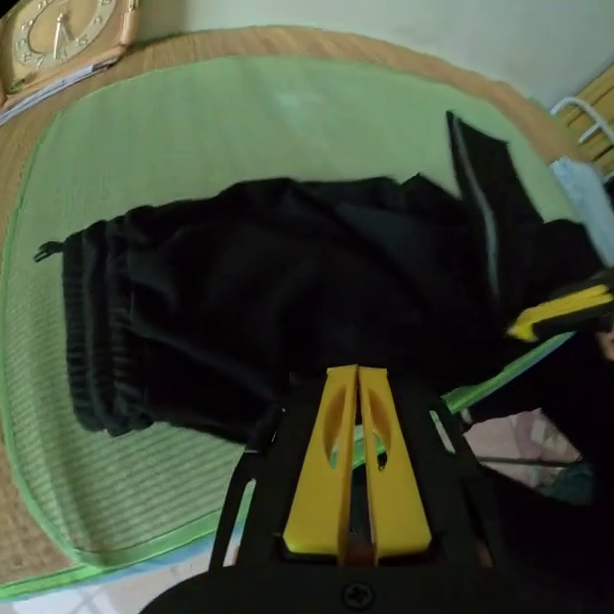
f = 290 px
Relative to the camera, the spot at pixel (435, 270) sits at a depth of 11.8 inches.
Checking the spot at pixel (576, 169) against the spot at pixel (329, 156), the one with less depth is the spot at pixel (329, 156).
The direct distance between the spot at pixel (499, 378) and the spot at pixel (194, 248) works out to 13.8 inches.
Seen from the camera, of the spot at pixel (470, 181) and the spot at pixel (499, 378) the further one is the spot at pixel (470, 181).
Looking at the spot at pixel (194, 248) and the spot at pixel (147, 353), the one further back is the spot at pixel (194, 248).
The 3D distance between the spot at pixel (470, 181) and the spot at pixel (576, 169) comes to 24.1 inches.
